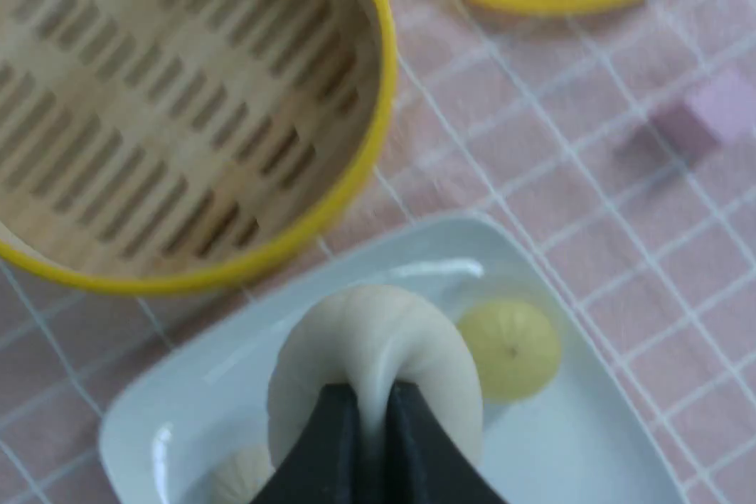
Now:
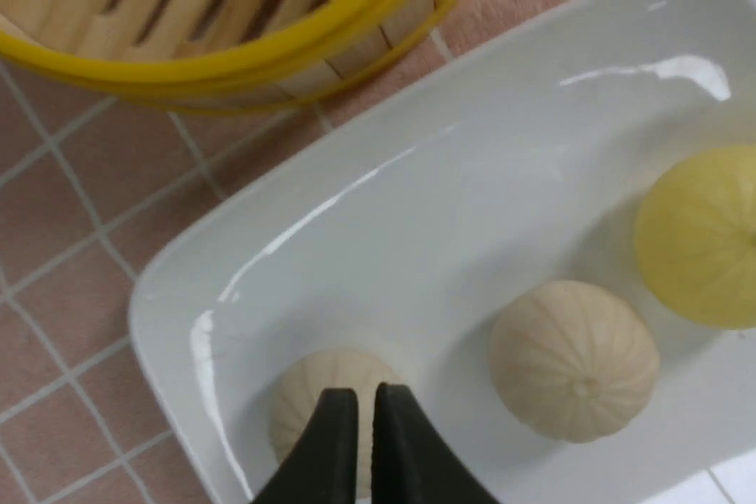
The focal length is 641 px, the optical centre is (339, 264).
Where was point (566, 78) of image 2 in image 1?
[395, 265]
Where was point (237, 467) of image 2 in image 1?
out of view
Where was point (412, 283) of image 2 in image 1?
hidden
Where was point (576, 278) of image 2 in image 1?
hidden
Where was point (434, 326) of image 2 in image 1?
hidden
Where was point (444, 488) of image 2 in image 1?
on the gripper
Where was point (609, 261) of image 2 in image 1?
hidden
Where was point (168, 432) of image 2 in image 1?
out of view
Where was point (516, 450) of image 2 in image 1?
out of view
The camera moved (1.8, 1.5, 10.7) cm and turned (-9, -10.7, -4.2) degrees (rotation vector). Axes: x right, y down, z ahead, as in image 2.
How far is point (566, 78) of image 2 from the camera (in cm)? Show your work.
In image 1: (395, 265)
Lens distortion: small
With the camera's turn undone = (395, 265) rotated by (9, 10.7, 4.2) degrees = (524, 170)
Shift in y = 170 − 78 = 92 px
Pixels from centre = 170 − 264 = -94 px
Depth = (focal length × move down − pixels from centre × move ahead) / shift = (641 × 1.5 − (-94) × 10.7) / 92 = (961.5 − (-1005.8)) / 92 = 1967.3 / 92 = 21.4 cm
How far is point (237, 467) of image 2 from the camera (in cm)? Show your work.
In image 1: out of view, so can't triangulate
Depth by eye ≈ 24.8 cm
